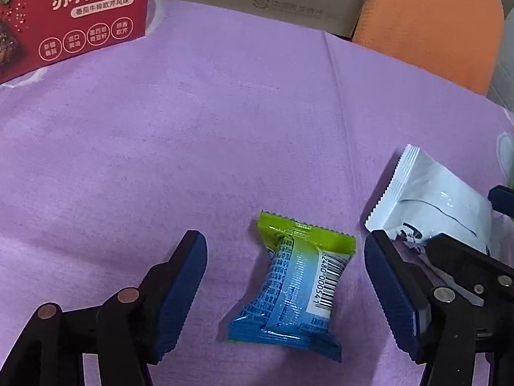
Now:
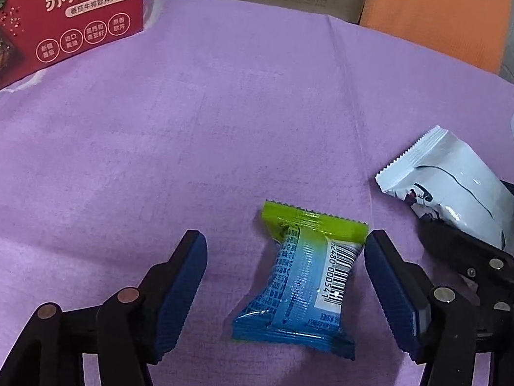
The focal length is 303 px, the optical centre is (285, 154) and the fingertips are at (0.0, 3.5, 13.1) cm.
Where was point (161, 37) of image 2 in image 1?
[163, 45]
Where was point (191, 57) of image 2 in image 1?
[192, 66]
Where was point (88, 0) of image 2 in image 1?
[94, 2]
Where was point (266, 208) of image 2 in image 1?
[261, 219]
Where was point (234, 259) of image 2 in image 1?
[229, 266]
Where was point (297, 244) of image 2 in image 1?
[291, 253]
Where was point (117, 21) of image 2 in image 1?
[121, 25]
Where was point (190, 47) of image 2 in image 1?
[191, 56]
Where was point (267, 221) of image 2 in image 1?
[262, 231]
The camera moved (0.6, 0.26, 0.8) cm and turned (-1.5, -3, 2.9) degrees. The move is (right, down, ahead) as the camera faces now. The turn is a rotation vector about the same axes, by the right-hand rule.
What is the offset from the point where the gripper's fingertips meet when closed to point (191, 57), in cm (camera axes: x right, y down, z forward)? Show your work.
Same point in image 1: (192, 66)
Lens distortion: small
With the camera's turn undone = (192, 66) rotated by (1.5, 3, -2.9) degrees = (204, 63)
Parallax in x = 204 − 191 = 13 px
Pixels from centre = 204 − 285 = -81 px
Depth = (focal length × move right − pixels from centre × move ahead) ÷ parallax = (303 × 0.6 − (-81) × 0.8) ÷ 13 = (181.8 − (-64.8)) ÷ 13 = 246.6 ÷ 13 = 19.0 cm
Right of the camera ≈ -6.3 cm
Down from the camera ≈ -6.6 cm
Offset = (right, down, depth) − fingertips = (-6.3, -6.6, 19.0) − (0.0, 3.5, 13.1) = (-6.3, -10.1, 5.9) cm
Between the fingers? no
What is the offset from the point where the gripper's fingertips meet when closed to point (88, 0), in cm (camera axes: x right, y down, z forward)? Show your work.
Same point in image 1: (94, 2)
Lens distortion: too large to triangulate
Estimated depth ≈ 15.4 cm
Right of the camera ≈ -13.5 cm
Down from the camera ≈ -10.5 cm
Offset = (right, down, depth) − fingertips = (-13.5, -10.5, 15.4) − (0.0, 3.5, 13.1) = (-13.5, -14.0, 2.3) cm
Between the fingers? no
